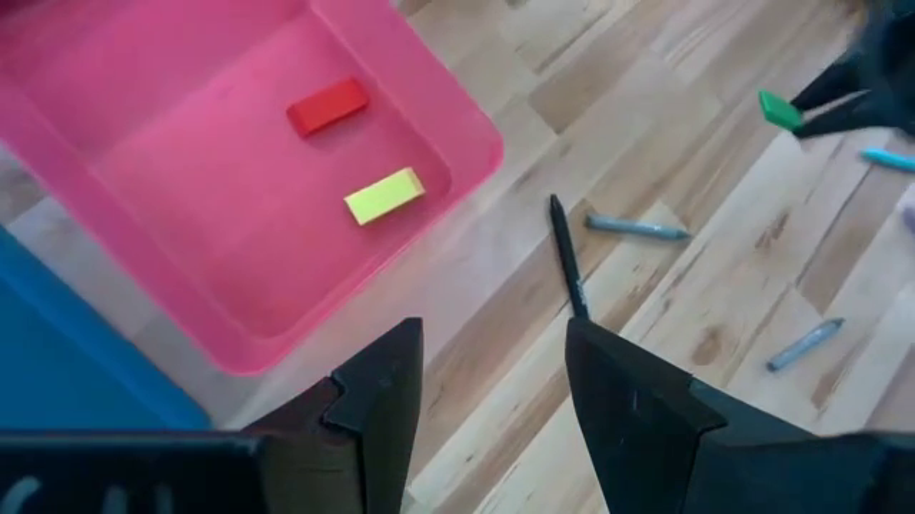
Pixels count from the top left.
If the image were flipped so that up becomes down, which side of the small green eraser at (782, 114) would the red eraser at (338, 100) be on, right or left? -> left
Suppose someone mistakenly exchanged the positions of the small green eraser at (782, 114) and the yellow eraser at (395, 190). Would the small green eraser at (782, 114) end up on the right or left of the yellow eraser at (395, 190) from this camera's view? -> left
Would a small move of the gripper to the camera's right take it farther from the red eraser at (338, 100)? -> yes
